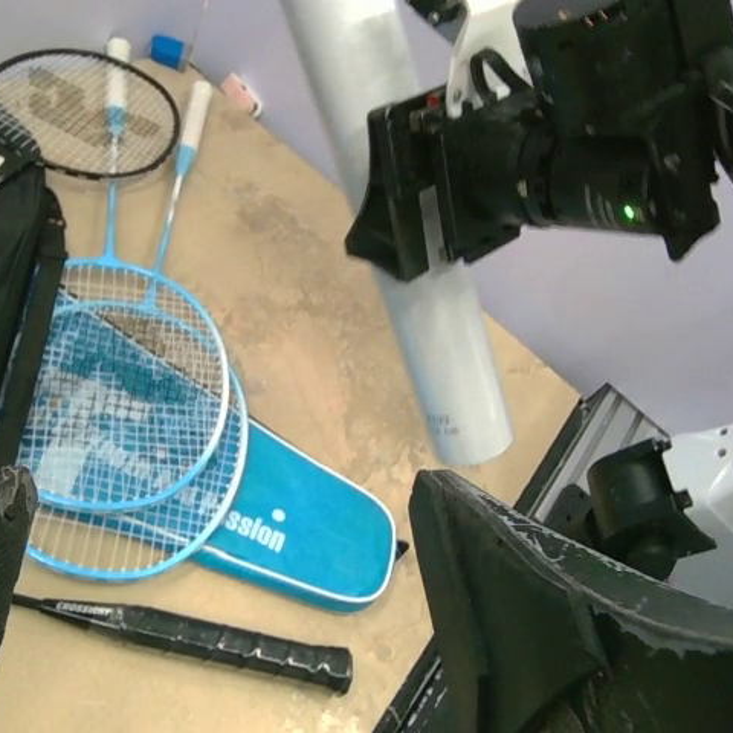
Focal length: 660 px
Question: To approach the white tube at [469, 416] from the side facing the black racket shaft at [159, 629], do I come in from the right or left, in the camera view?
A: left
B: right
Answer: A

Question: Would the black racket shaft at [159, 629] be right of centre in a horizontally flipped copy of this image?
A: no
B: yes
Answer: B

